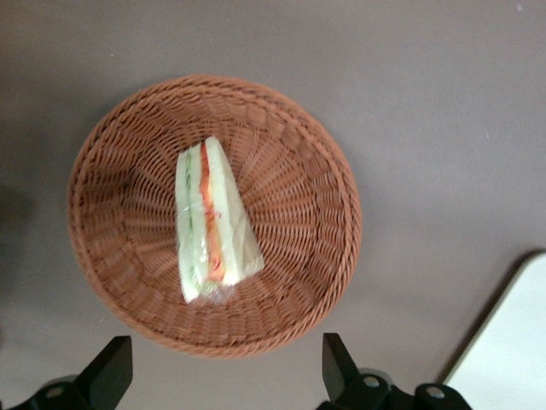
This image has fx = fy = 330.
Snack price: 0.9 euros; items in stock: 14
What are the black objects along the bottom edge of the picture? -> They are the fingers of a gripper.
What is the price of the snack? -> The snack costs 0.9 euros.
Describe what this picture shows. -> A wrapped sandwich lies in a round brown woven basket on a grey surface, with black gripper fingers at the bottom edge and part of a white object in the lower right corner.
Which lies at a shorter distance from the camera: the spot at pixel [87, 236] or the point at [512, 350]? -> The spot at pixel [87, 236].
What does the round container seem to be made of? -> It seems to be made of woven wicker or a similar material.
